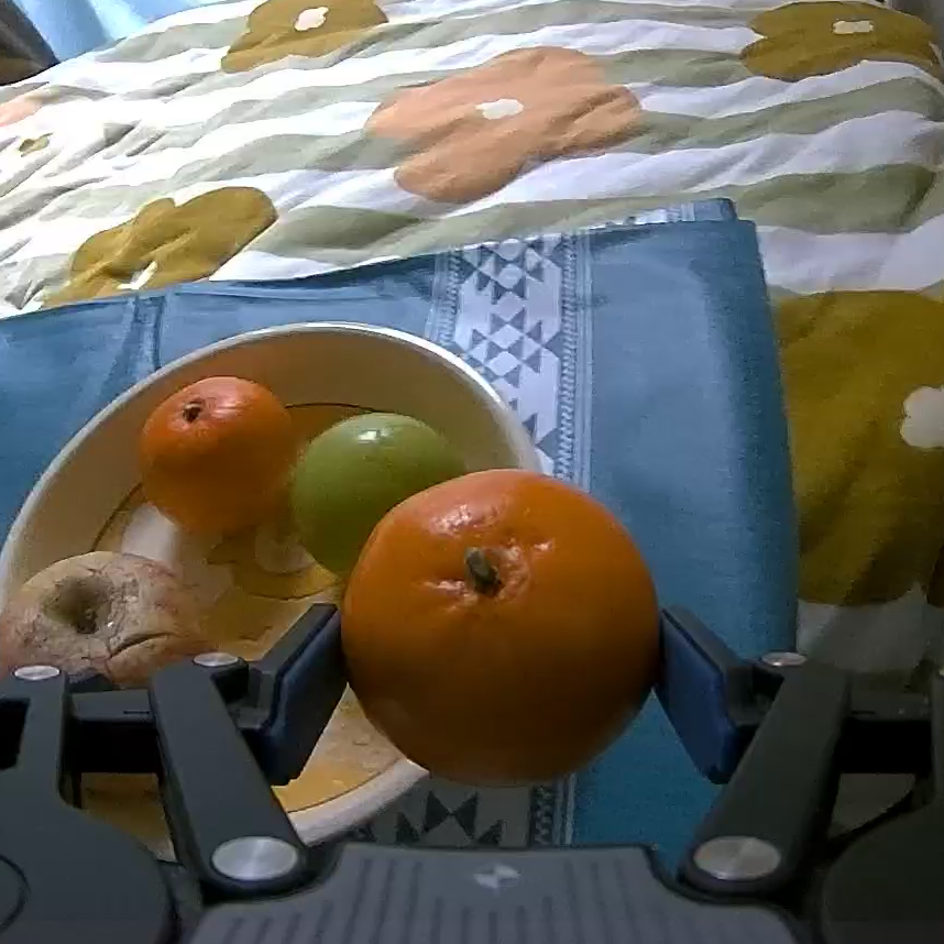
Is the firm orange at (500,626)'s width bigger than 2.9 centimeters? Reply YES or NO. YES.
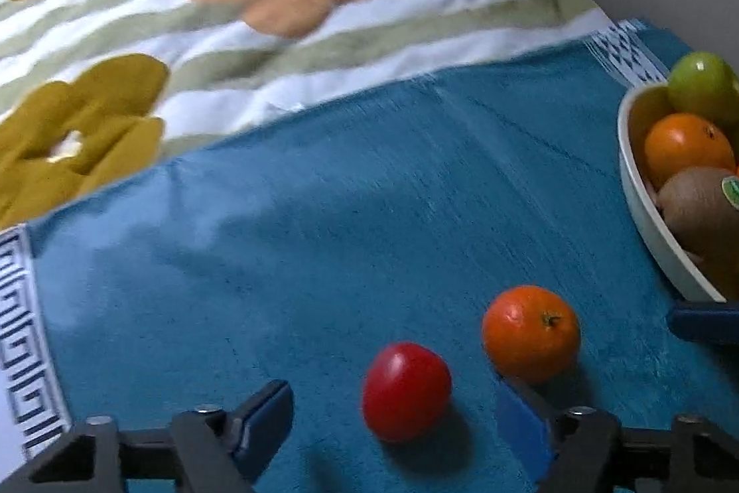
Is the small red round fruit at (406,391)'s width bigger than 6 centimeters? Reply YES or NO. NO.
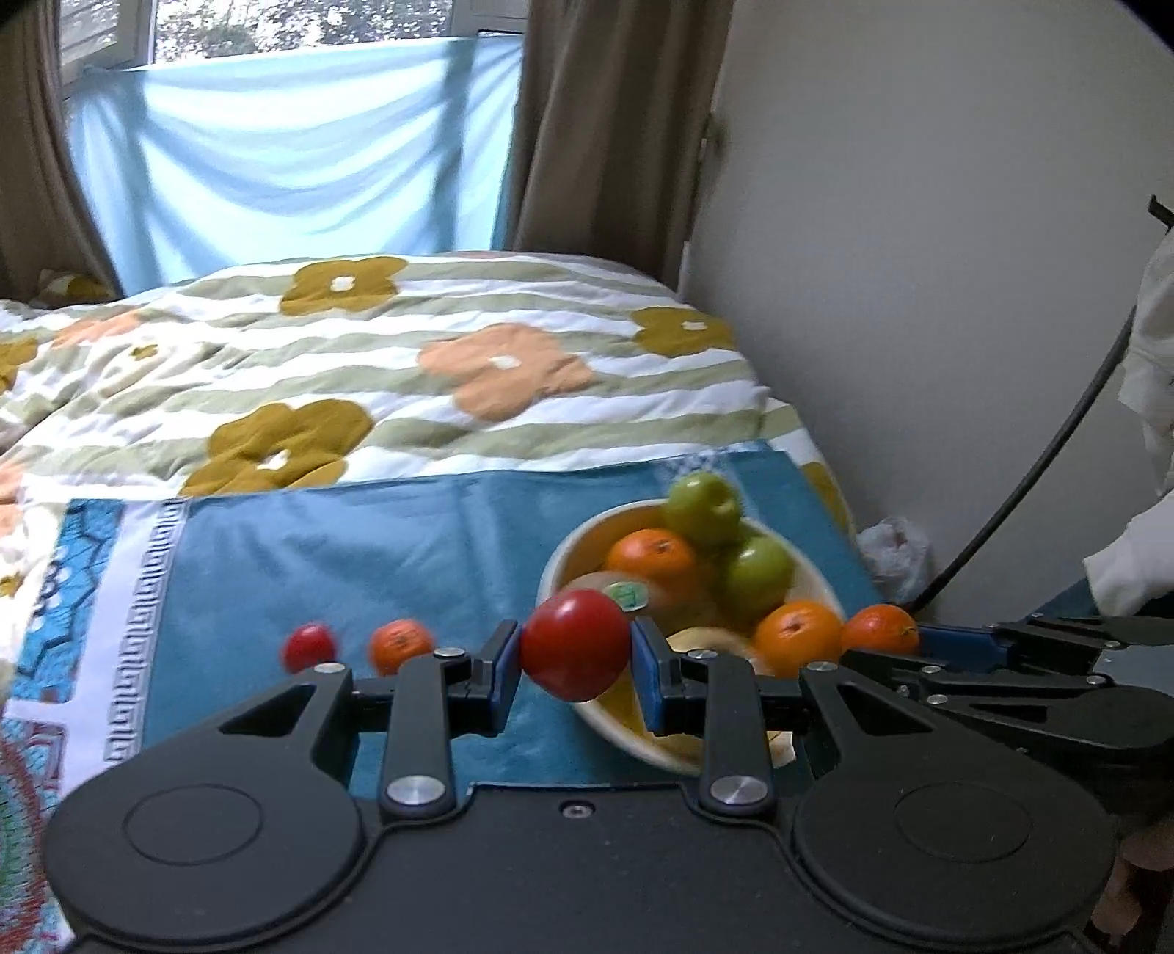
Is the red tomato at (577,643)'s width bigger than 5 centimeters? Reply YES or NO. NO.
